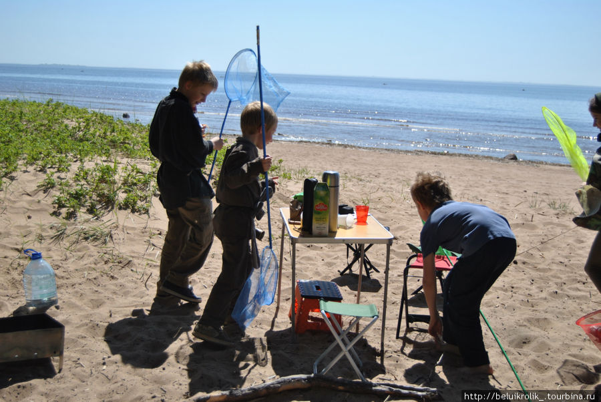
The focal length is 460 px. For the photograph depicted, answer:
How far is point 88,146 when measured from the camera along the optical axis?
6.44 metres

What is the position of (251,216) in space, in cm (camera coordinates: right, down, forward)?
(-34, 11, 315)

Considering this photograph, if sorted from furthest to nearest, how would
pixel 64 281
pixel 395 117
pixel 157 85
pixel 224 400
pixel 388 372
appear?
1. pixel 157 85
2. pixel 395 117
3. pixel 64 281
4. pixel 388 372
5. pixel 224 400

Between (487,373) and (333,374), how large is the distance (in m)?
1.03

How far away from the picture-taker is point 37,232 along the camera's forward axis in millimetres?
4441

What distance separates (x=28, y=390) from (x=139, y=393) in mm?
590

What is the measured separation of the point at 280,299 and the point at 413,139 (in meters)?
17.7

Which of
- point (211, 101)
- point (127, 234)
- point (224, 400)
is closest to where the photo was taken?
point (224, 400)

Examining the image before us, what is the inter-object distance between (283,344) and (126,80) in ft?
234

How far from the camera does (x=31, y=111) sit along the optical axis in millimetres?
8977

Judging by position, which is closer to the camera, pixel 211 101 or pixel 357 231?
pixel 357 231

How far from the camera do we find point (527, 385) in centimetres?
298

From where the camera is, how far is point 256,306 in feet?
11.0

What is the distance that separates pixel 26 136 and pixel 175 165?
15.1ft

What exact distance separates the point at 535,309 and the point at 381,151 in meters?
12.3

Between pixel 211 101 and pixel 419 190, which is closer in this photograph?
pixel 419 190

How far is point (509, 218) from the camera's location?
6.74 meters

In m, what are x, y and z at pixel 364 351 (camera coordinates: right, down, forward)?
(0.47, 1.10, 3.34)

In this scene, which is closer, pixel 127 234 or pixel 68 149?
pixel 127 234

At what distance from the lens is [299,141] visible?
57.8 ft

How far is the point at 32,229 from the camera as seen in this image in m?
4.46

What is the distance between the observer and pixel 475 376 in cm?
304

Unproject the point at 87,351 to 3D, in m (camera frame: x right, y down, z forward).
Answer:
(-1.39, 0.98, 2.99)
